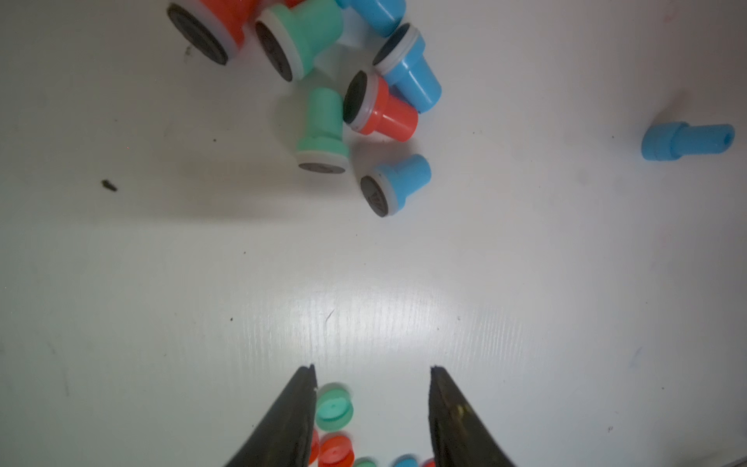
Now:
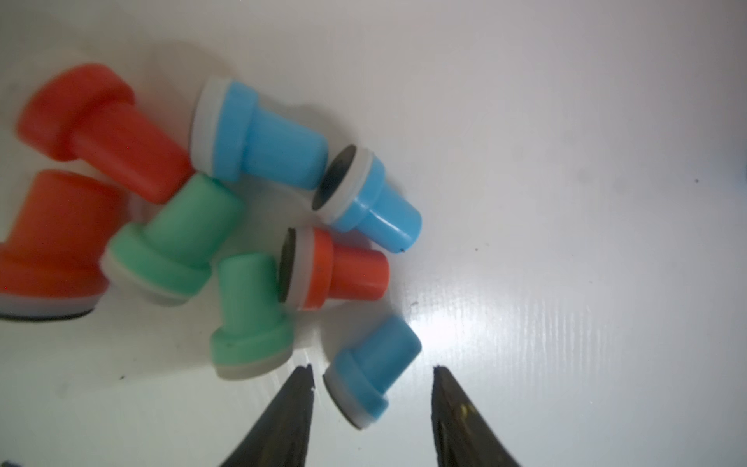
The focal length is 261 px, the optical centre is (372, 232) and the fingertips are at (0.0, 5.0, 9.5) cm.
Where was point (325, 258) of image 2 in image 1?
[382, 98]
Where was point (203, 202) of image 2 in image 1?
[328, 9]
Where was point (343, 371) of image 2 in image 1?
[383, 168]
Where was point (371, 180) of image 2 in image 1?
[415, 49]
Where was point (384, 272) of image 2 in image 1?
[415, 119]
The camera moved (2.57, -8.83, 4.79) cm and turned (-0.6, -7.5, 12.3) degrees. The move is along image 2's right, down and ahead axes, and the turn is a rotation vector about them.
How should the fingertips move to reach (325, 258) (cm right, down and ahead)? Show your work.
Match in image 1: (382, 98)
Lens distortion: small, but non-square pixels can throw off triangulation
Depth by eye ~ 8.1 cm
Right of the camera = (x - centre x) * depth / focal length = (325 - 372) * 8.1 / 261 = -1.5 cm
Down from the camera = (y - centre y) * depth / focal length = (258 - 232) * 8.1 / 261 = 0.8 cm
From the fingertips = (right, down, depth) - fingertips = (-1.5, 0.8, 8.1) - (0.0, 5.0, 9.5) = (-1.5, -4.2, -1.4) cm
Would closing now pinch that exact spot? no
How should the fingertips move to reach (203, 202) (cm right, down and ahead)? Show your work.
Match in image 1: (328, 9)
Lens distortion: small, but non-square pixels can throw off triangulation
Depth by eye ~ 7.7 cm
Right of the camera = (x - centre x) * depth / focal length = (203 - 372) * 7.7 / 261 = -5.0 cm
Down from the camera = (y - centre y) * depth / focal length = (202 - 232) * 7.7 / 261 = -0.9 cm
From the fingertips = (right, down, depth) - fingertips = (-5.0, -0.9, 7.7) - (0.0, 5.0, 9.5) = (-5.0, -5.9, -1.8) cm
Would closing now pinch that exact spot? no
